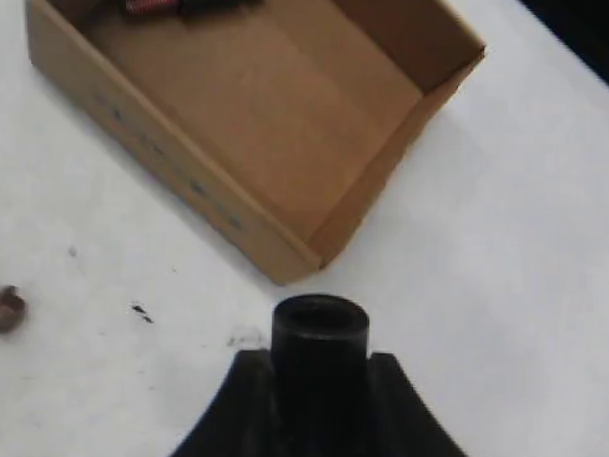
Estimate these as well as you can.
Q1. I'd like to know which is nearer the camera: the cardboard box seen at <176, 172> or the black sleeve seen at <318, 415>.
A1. The closer one is the black sleeve.

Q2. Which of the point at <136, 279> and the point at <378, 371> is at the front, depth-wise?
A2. Closer: the point at <378, 371>

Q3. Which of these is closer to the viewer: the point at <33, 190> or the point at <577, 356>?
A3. That would be the point at <33, 190>.

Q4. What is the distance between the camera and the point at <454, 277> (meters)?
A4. Looks like 0.32 m.

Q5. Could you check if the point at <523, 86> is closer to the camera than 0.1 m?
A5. No.

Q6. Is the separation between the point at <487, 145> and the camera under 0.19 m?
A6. No.

